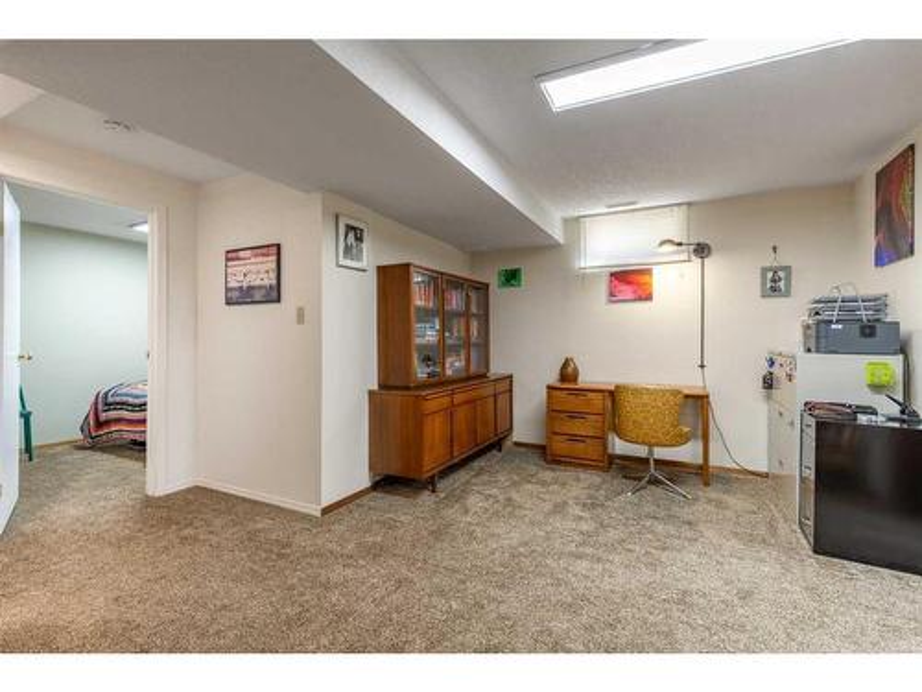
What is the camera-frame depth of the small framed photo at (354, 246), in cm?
299.6
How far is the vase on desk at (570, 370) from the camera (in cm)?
409.4
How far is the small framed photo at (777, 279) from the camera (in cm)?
347.5
